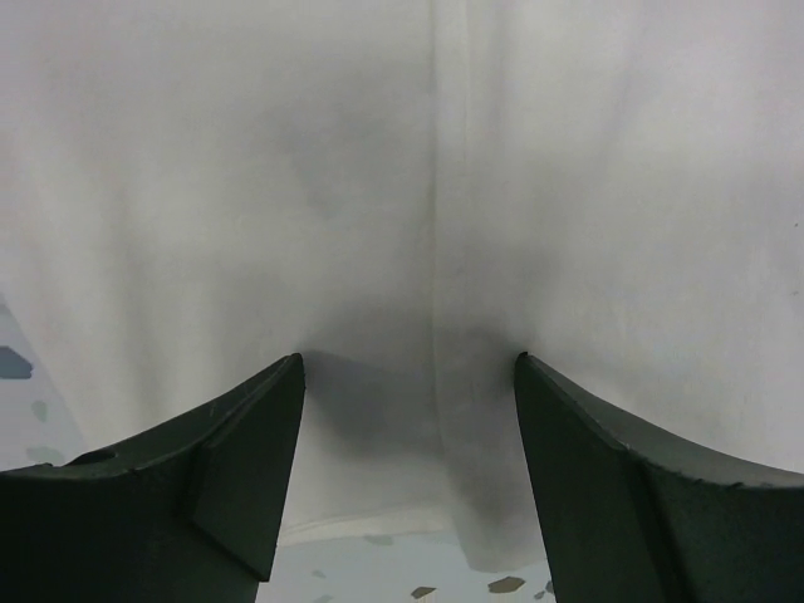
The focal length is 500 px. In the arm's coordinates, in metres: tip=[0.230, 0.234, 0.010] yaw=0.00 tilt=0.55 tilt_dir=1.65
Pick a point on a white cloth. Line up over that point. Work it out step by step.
White cloth: at (408, 194)
Spot straight below the gripper: (408, 363)
Gap right in the picture ≈ 0.001 m
Gap up in the picture ≈ 0.051 m
Picture right, in the arm's axes = (cos(yaw), sin(yaw)) = (cos(0.00), sin(0.00)) = (1.000, 0.000)
Picture up, in the arm's axes = (-sin(yaw), cos(yaw)) = (0.000, 1.000)
Move = gap right × picture right + gap up × picture up = 0.001 × (1.000, 0.000) + 0.051 × (0.000, 1.000) = (0.001, 0.051) m
New position = tip + move = (0.230, 0.234) + (0.001, 0.051) = (0.231, 0.285) m
Length of the move = √(0.001² + 0.051²) = 0.051 m
Lined up already (within 0.02 m)? 0.051 ≥ 0.02, so no
